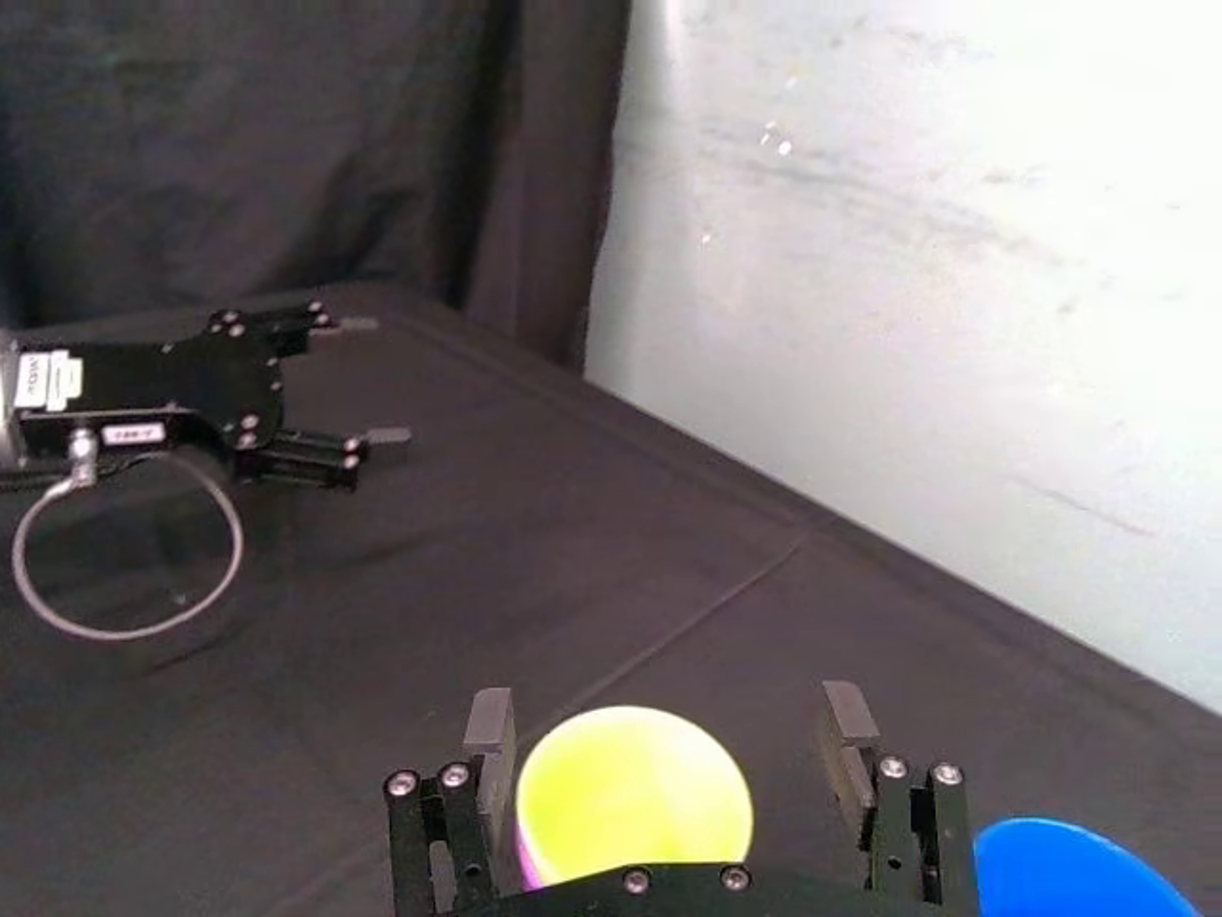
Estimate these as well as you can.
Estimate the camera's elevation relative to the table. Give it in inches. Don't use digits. Eleven inches.
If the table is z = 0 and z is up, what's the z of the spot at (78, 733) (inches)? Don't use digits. Zero inches.
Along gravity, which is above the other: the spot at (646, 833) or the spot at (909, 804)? The spot at (909, 804).
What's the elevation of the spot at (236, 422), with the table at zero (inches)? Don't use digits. Four inches.
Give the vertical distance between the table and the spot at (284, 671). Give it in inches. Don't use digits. Zero inches.
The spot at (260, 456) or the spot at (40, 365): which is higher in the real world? The spot at (40, 365).
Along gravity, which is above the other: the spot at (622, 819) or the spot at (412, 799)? The spot at (412, 799).
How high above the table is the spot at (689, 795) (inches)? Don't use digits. Three inches.
